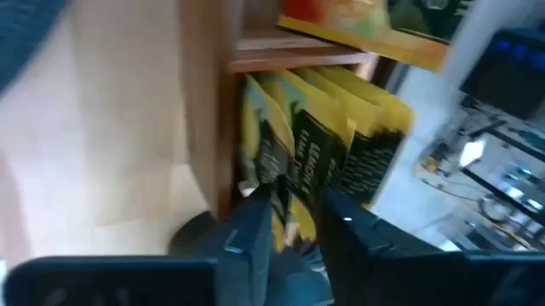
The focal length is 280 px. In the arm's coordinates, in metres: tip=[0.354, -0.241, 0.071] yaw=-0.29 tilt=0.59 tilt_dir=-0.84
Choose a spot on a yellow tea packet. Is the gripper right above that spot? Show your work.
Yellow tea packet: pixel (289, 135)
Going straight down, the gripper lands at: (298, 199)
Error right in the picture ~ -0.002 m
Error up in the picture ~ 0.027 m
Picture right, in the arm's axes = (cos(yaw), sin(yaw)) = (cos(-0.29), sin(-0.29)) = (0.958, -0.286)
Picture up, in the arm's axes = (-sin(yaw), cos(yaw)) = (0.286, 0.958)
Move = error right * picture right + error up * picture up = -0.002 * (0.958, -0.286) + 0.027 * (0.286, 0.958) = (0.006, 0.026) m
New position = tip + move = (0.354, -0.241) + (0.006, 0.026) = (0.360, -0.215) m
Distance to move = sqrt(0.006**2 + 0.026**2) = 0.027 m
Lined up (within 0.02 m)? 0.027 >= 0.02, so no
